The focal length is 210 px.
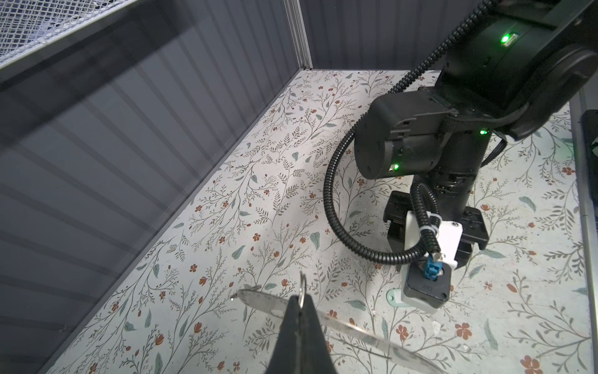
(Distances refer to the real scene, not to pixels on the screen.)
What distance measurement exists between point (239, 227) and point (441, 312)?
1.234ft

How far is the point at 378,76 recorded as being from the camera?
0.647 metres

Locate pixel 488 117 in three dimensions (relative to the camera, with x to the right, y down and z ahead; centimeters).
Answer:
(15.1, -5.2, 16.7)

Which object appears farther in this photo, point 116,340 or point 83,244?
point 83,244

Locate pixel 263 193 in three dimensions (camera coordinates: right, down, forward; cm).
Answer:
(-8.3, 1.4, 49.9)

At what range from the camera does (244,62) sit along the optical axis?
63.6 centimetres

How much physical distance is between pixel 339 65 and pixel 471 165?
0.733 meters

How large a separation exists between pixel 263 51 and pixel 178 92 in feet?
1.064

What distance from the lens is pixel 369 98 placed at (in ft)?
1.959

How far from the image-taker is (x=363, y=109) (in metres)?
0.575

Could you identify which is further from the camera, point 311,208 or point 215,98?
point 215,98

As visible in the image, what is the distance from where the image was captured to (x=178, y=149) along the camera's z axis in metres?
0.538

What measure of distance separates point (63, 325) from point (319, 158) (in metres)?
0.635

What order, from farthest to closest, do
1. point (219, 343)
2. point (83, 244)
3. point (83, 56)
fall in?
point (83, 244) > point (83, 56) > point (219, 343)

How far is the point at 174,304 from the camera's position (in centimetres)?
39.9

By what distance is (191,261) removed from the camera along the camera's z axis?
442 mm

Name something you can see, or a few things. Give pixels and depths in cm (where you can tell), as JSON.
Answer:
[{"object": "tag", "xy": [393, 296], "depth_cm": 31.0}, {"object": "keyring", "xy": [303, 289]}]

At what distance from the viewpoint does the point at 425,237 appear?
18.0 cm
